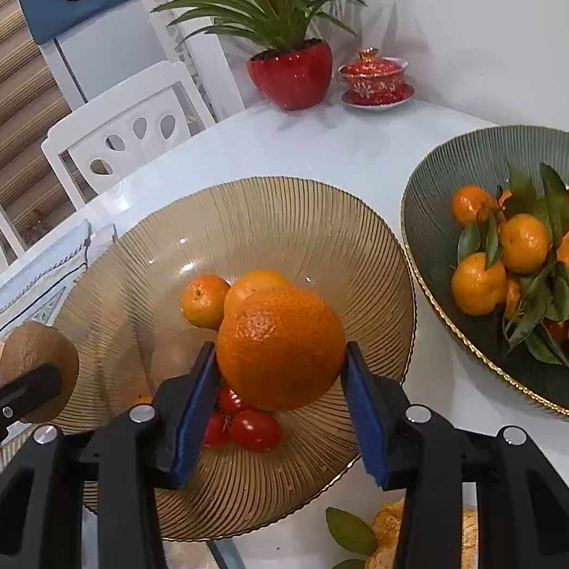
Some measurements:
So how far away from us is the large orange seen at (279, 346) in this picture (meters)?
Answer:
0.101 meters
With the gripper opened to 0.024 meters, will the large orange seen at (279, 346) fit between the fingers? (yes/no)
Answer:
no
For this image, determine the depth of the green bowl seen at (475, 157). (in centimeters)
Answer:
23.7 centimeters
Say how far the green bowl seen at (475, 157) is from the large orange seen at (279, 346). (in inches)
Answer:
9.6 inches
